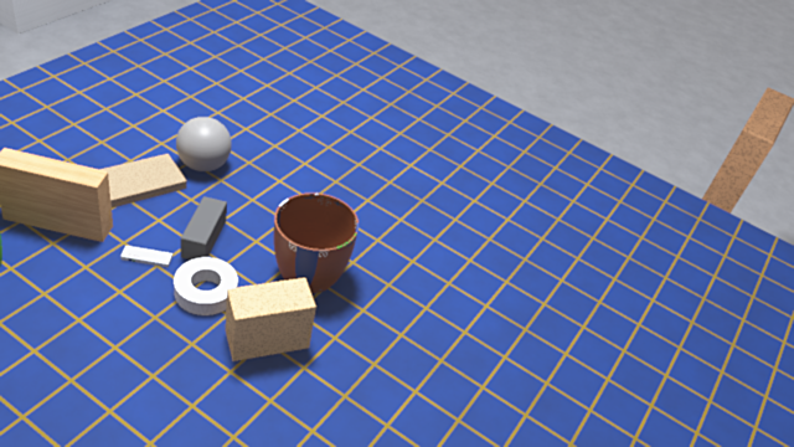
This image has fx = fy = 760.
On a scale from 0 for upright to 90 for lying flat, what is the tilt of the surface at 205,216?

approximately 90 degrees

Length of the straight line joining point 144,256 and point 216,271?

approximately 8 centimeters

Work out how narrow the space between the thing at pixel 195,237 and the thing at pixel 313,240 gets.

approximately 7 centimeters

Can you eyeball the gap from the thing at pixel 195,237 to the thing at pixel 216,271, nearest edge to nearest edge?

approximately 1 centimeter

